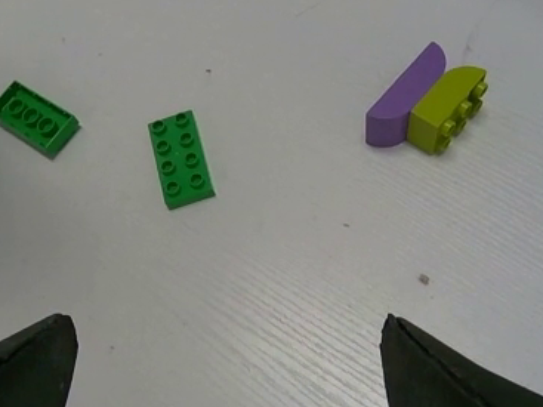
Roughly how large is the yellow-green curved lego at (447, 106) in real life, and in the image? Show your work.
Actual size ≈ 5.6 cm
Endpoints: (415, 145), (480, 68)
Size in pixels = sqrt((480 - 415)^2 + (145 - 68)^2) = 101 px
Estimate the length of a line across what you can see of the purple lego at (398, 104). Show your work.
Actual size ≈ 6.8 cm
Endpoints: (375, 146), (432, 44)
Size in pixels = sqrt((432 - 375)^2 + (146 - 44)^2) = 117 px
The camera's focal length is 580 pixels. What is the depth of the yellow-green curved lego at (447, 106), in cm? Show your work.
Distance = focal length * actual size / size in pixels = 580 * 5.6 / 101 = 32.2 cm
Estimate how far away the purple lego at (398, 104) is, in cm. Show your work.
Distance = focal length * actual size / size in pixels = 580 * 6.8 / 117 = 33.7 cm
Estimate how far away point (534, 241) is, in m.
0.325
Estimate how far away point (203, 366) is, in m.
0.334
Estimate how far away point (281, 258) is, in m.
0.348
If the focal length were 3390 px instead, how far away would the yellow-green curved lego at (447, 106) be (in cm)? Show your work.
Distance = focal length * actual size / size in pixels = 3390 * 5.6 / 101 = 188.0 cm
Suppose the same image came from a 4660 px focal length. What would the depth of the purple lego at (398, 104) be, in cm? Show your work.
Distance = focal length * actual size / size in pixels = 4660 * 6.8 / 117 = 270.8 cm
